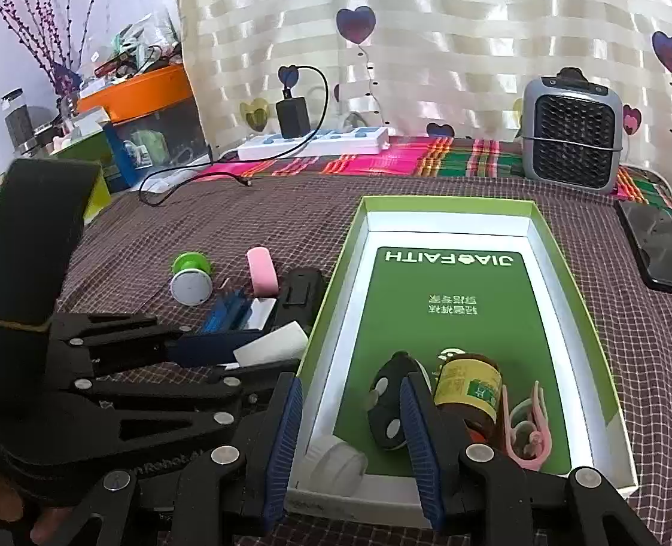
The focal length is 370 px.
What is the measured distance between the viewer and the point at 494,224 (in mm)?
287

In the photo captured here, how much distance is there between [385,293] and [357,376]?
73 millimetres

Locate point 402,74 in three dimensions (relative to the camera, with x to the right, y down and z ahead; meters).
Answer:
(0.104, -0.321, 0.524)

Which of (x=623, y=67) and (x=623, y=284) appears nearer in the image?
(x=623, y=284)

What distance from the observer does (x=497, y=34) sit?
0.421 m

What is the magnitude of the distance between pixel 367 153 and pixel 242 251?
28.1cm

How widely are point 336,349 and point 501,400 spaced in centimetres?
10.3

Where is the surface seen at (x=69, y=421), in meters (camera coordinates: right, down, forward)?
(-0.087, 0.046, 0.088)

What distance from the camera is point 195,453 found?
10.4cm

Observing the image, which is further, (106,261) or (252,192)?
(252,192)

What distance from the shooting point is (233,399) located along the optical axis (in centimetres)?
13.6

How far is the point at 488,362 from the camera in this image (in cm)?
15.8

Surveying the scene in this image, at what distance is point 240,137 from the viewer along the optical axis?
72.2 cm

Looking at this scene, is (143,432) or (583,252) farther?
(583,252)

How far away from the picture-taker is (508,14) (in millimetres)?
396

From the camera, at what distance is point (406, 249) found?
29.2 centimetres

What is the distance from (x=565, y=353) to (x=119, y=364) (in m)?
0.244

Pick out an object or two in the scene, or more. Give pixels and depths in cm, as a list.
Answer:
- grey mini fan [572, 136]: 31.8 cm
- pink clip [527, 423]: 13.9 cm
- green box lid [599, 363]: 13.6 cm
- brown jar [470, 390]: 14.3 cm
- white power strip [315, 142]: 55.8 cm
- black phone [662, 249]: 23.7 cm
